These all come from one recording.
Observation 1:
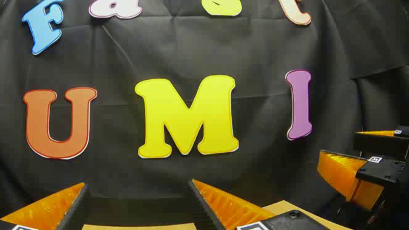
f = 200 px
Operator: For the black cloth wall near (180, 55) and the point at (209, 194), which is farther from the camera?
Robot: the black cloth wall near (180, 55)
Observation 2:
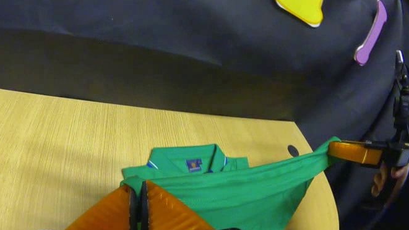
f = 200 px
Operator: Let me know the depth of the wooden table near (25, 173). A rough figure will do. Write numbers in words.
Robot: twenty centimetres
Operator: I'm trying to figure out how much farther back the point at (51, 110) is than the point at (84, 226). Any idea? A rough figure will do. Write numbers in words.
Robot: twenty-three centimetres
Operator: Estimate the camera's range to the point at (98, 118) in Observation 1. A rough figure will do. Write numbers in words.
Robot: fifty-eight centimetres
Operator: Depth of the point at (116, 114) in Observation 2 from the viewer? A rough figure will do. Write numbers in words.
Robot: thirty-eight centimetres
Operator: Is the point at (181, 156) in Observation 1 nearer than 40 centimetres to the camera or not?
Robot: no
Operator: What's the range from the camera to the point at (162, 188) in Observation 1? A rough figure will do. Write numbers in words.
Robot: sixty-one centimetres
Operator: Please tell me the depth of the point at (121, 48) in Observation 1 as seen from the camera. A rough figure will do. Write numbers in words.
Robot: sixty-three centimetres
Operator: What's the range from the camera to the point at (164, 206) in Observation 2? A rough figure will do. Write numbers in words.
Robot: eleven centimetres
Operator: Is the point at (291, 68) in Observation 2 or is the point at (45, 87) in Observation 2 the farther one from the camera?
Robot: the point at (291, 68) in Observation 2
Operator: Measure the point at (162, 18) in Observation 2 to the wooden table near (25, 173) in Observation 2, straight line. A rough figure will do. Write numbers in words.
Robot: thirty-six centimetres
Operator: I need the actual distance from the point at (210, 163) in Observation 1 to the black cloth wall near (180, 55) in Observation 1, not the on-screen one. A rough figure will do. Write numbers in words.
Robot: forty-four centimetres
